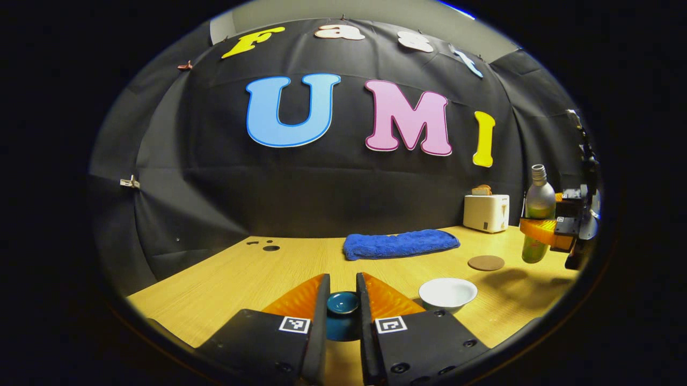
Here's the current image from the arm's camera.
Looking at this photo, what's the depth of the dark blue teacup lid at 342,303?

4.0in.

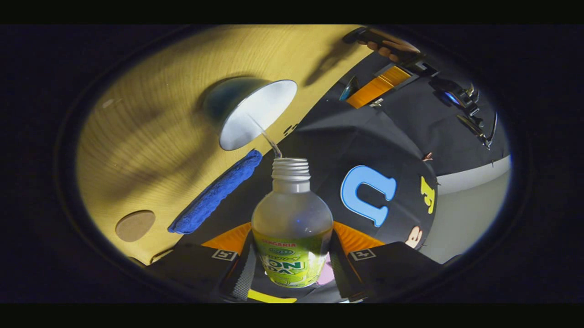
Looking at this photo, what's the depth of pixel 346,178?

22.3in.

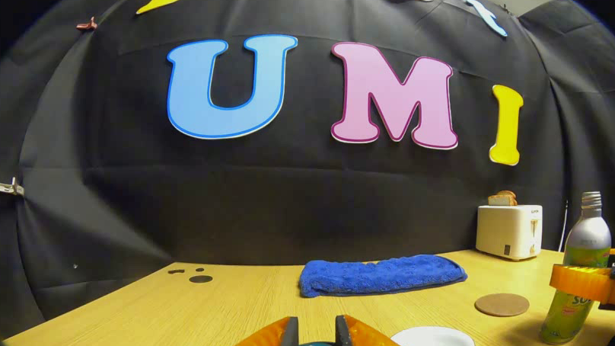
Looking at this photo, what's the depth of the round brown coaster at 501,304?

9.2in.

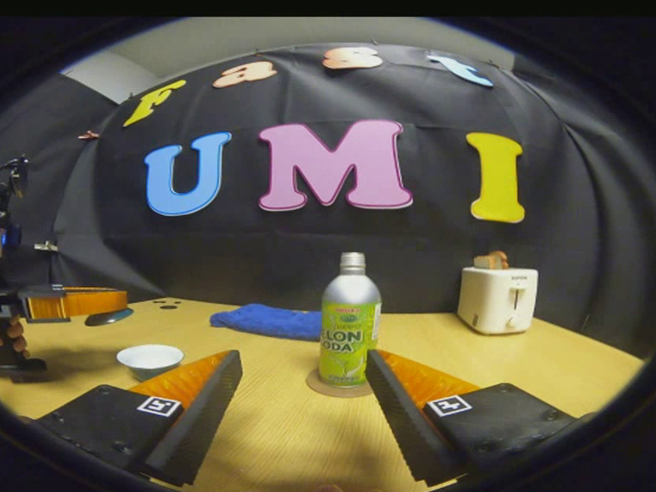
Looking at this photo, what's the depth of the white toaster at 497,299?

15.1in.

